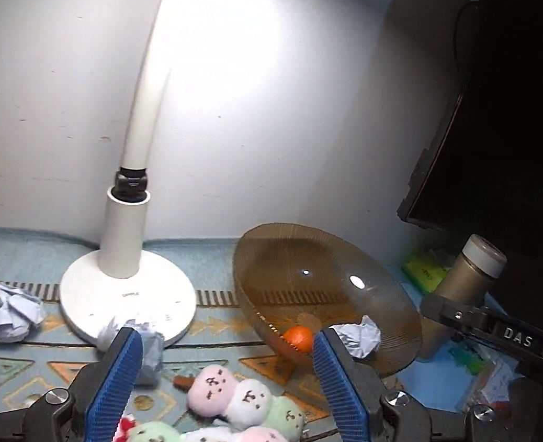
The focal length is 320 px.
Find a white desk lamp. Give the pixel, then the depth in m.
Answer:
[127,293], 0.322 m

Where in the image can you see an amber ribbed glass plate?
(333, 256)

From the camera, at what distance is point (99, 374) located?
0.249 feet

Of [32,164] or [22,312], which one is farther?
[32,164]

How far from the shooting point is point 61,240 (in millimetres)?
361

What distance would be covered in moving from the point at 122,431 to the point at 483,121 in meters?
0.55

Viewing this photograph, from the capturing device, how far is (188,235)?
44.4 cm

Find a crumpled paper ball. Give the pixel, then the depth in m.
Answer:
(359,338), 0.356 m

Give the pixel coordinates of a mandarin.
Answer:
[297,338]

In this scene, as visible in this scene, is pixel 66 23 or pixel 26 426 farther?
pixel 66 23

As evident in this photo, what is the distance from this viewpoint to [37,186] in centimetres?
31.6

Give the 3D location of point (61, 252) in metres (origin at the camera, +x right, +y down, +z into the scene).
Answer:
(-0.267, 0.036, 0.348)

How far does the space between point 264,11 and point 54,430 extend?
1.316 ft

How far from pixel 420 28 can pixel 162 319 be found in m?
0.54

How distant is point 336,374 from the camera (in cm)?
9.2

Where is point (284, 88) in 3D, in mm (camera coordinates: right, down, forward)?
(21, -167, 382)

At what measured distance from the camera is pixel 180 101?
342 millimetres

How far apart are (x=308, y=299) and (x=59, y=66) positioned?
44.5 centimetres

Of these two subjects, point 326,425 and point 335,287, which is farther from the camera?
point 335,287

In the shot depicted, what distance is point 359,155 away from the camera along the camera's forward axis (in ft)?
1.58

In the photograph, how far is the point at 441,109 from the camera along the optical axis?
0.49 m

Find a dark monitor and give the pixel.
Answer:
(516, 110)
